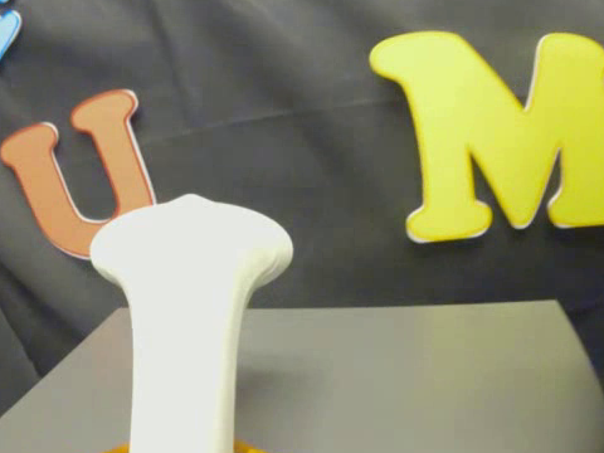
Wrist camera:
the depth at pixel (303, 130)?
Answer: 50.3 cm
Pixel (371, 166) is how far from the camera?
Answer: 50.5 cm
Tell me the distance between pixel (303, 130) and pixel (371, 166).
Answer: 9.6 cm
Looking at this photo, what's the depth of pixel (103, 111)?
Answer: 51.6 cm
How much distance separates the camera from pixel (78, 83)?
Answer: 50.6 cm
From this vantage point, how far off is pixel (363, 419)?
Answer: 23.5 cm
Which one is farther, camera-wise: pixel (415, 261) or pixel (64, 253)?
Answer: pixel (64, 253)
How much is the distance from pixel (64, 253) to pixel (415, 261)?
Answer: 56.7 cm
